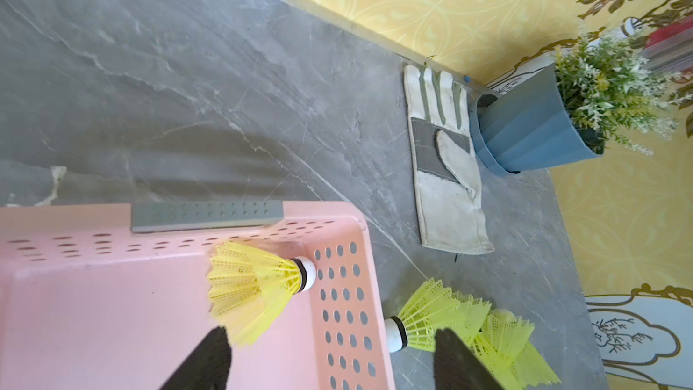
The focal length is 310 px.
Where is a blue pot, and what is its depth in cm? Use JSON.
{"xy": [525, 135], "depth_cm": 43.7}
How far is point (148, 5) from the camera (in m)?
0.27
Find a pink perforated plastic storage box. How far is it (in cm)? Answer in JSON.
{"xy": [57, 306], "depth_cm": 18.4}
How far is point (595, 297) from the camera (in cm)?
58.4
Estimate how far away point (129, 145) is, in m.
0.23
